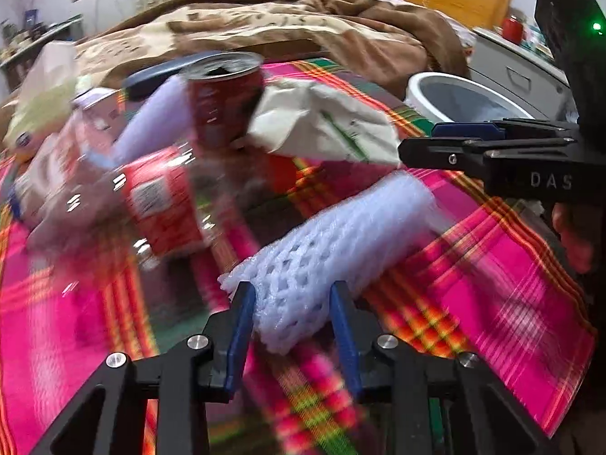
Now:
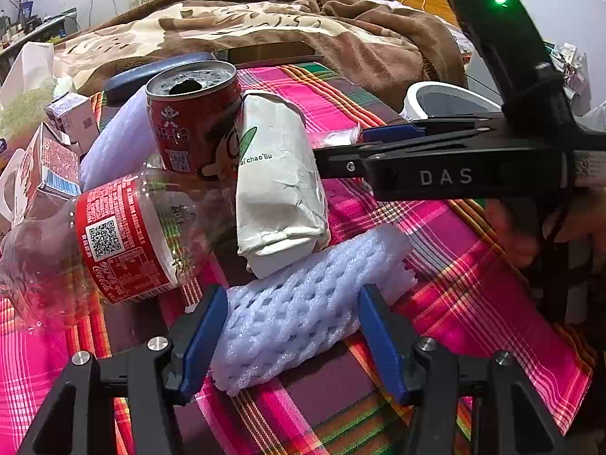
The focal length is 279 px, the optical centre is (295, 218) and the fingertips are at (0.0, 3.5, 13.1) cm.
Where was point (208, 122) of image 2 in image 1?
[237, 103]
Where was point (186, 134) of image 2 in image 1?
[219, 112]
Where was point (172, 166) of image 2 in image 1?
[206, 140]
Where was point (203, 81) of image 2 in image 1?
[231, 68]
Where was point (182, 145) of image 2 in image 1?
[216, 121]
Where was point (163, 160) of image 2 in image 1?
[197, 135]
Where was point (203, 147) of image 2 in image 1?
[233, 123]
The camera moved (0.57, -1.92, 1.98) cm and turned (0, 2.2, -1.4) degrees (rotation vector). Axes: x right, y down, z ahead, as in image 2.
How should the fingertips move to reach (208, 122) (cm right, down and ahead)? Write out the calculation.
In image 1: (237, 103)
Lens distortion: too large to triangulate
Depth ≈ 11.6 cm
Right of the camera ≈ -3.9 cm
Down from the camera ≈ -4.3 cm
From the fingertips = (right, down, depth) - fingertips = (-3.9, -4.3, 11.6) - (0.0, 3.5, 13.1) = (-3.9, -7.8, -1.5) cm
Between the fingers? no
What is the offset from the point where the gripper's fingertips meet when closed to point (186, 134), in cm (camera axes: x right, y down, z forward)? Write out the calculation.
In image 1: (219, 112)
Lens distortion: too large to triangulate
Depth ≈ 11.5 cm
Right of the camera ≈ -4.9 cm
Down from the camera ≈ -3.8 cm
From the fingertips = (right, down, depth) - fingertips = (-4.9, -3.8, 11.5) - (0.0, 3.5, 13.1) = (-4.9, -7.3, -1.6) cm
Between the fingers? no
